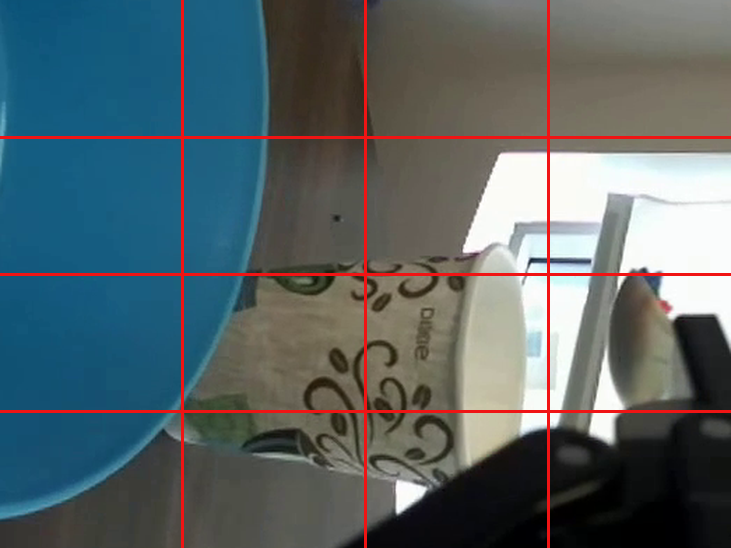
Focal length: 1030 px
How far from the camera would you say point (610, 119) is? 1.59 meters
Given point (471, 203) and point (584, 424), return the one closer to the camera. point (584, 424)
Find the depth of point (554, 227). 1.53 meters
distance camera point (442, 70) 1.76 meters
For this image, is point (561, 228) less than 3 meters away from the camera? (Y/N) Y
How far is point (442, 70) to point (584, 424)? 0.78 meters
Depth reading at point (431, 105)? 1.71 meters
